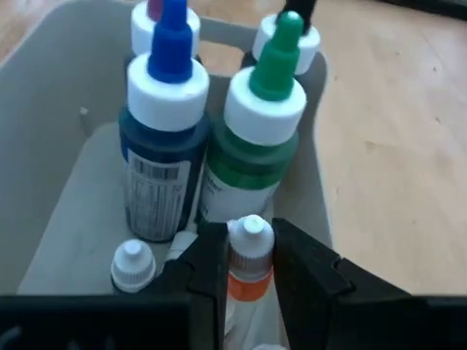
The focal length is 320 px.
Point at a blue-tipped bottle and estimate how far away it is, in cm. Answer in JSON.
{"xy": [163, 118], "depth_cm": 10.6}
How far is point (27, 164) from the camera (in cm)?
14.5
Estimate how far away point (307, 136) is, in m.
0.163
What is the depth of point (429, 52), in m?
0.377
